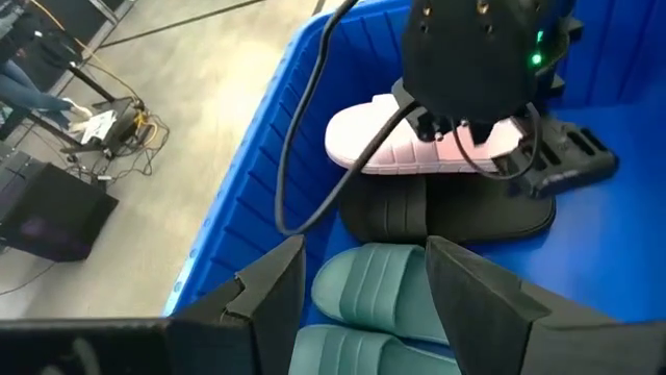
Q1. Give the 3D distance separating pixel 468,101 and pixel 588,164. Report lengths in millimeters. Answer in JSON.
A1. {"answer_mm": 91}

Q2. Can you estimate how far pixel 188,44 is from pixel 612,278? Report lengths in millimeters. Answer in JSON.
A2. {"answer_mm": 3542}

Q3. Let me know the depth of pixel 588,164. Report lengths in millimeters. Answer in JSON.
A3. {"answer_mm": 196}

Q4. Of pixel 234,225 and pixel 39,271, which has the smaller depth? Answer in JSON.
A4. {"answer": "pixel 234,225"}

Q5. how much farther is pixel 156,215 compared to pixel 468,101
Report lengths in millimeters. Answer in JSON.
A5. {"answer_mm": 1863}

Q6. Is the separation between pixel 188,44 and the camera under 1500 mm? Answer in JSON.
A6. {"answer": false}

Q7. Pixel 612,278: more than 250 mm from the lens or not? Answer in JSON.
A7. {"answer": true}

